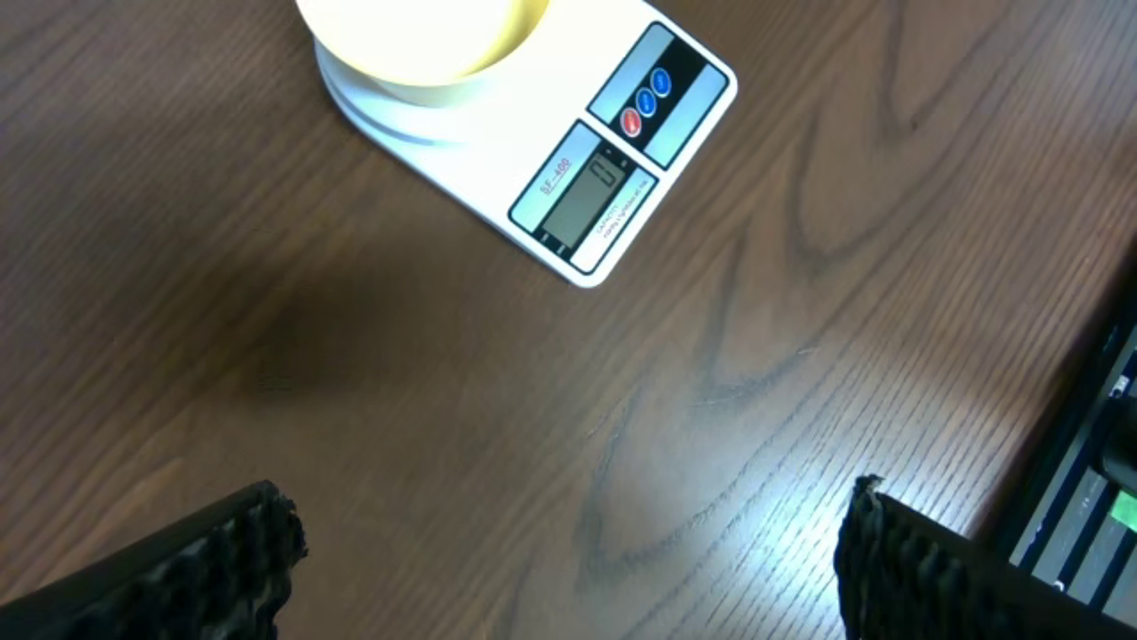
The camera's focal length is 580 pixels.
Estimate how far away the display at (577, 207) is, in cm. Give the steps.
Real size ≈ 5.1 cm
Edges: (556, 237), (611, 163)
Size in the image = √((611 − 556)² + (237 − 163)²) = 92 px
Distance = focal length × real size / size in the image = 580 × 5.1 / 92 = 32.2 cm
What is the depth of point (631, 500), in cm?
30.8
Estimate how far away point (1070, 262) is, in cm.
33.2
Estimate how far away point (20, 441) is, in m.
0.30
